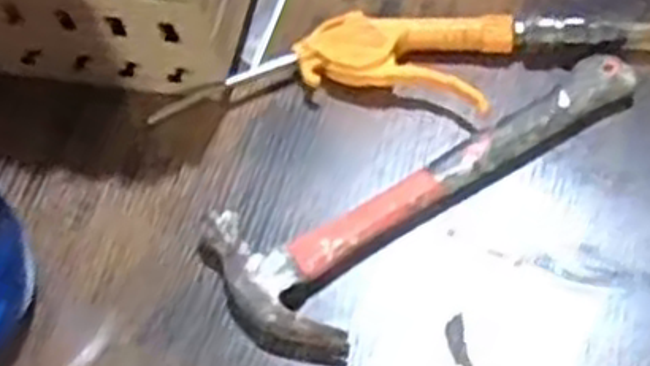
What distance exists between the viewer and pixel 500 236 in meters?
0.585

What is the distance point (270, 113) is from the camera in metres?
0.646

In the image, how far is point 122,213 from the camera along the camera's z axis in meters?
0.620

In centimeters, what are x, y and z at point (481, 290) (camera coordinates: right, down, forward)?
(8.5, 5.9, 57.1)

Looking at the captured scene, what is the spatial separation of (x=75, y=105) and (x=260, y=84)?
0.527ft

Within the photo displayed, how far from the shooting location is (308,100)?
0.649 metres

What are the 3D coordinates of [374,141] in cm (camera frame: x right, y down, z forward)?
(3.0, -2.5, 63.5)

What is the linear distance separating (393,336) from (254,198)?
11.8 cm

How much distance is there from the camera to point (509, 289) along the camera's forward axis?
0.571 metres

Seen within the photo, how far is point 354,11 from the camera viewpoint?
662 millimetres

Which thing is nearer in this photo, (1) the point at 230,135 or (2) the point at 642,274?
(2) the point at 642,274

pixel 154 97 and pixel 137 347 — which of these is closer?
pixel 137 347

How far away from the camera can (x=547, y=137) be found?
0.603 metres

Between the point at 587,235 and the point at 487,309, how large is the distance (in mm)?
72

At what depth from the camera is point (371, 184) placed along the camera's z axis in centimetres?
62.1

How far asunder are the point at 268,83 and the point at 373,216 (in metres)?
0.123

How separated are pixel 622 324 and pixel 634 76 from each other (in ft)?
0.508

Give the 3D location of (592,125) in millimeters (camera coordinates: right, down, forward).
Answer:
(158, -34, 610)

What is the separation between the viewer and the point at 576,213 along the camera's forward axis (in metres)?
0.588

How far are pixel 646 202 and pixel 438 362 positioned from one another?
154 mm
